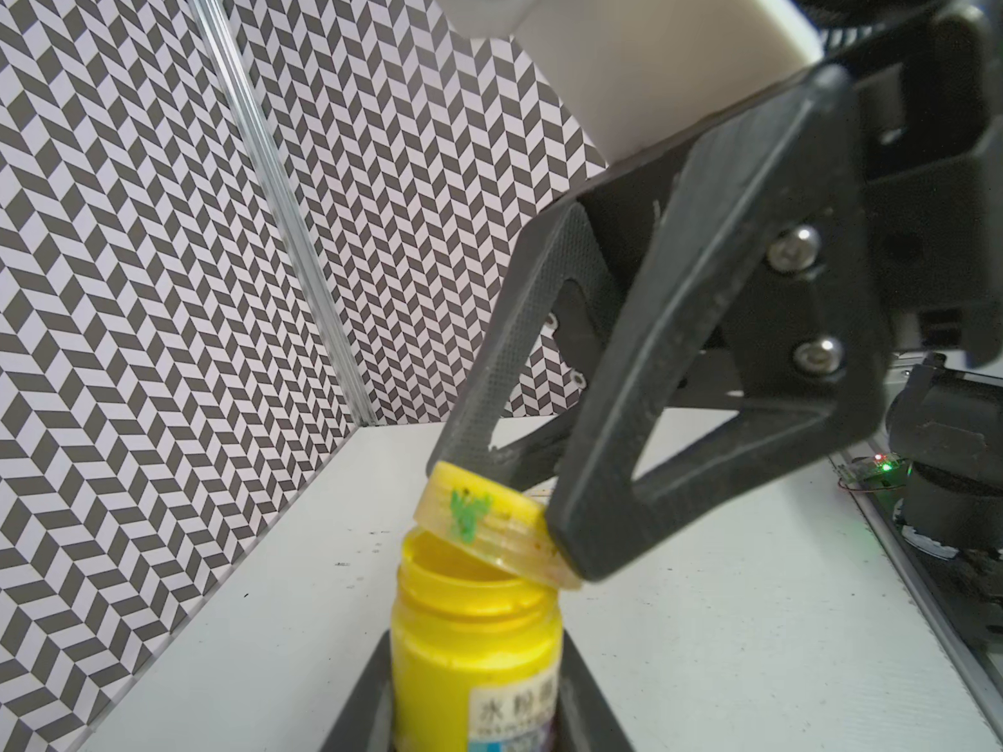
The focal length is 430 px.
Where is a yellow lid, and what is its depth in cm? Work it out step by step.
Pixel: (473, 512)
Edges: (423, 493), (558, 551)
Size in pixels = sqrt((558 - 423)**2 + (551 - 493)**2) = 147 px
Real size ~ 2.6 cm
Depth = focal length * real size / size in pixels = 430 * 2.6 / 147 = 7.6 cm
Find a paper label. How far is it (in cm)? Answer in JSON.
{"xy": [512, 710], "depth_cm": 7.0}
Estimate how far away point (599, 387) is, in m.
0.073
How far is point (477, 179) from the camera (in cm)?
61.9
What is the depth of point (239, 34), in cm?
62.2
